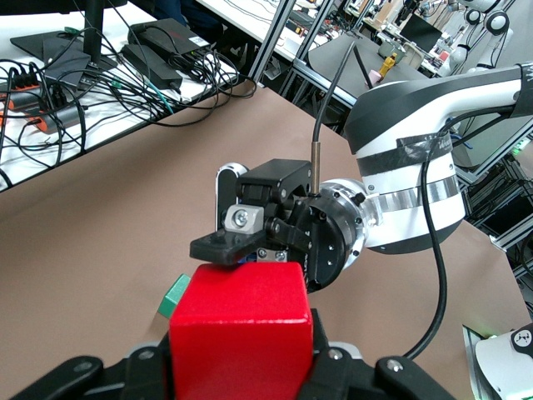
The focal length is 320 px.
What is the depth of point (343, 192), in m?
0.314
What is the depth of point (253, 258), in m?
0.225
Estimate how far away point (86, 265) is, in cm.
50.6
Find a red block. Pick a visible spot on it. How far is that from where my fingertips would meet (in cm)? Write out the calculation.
Where the fingertips would meet: pixel (248, 325), depth ~ 16.4 cm
Red block: pixel (241, 324), depth ~ 10.7 cm
Forward = object depth - fingertip depth = 10.7 - 16.4 = -5.7 cm
Right of the fingertips ~ 0.1 cm
Down from the fingertips ~ -2.2 cm
Distance = sqrt(forward**2 + right**2 + down**2) = sqrt((-5.7)**2 + 0.1**2 + (-2.2)**2) = 6.1 cm
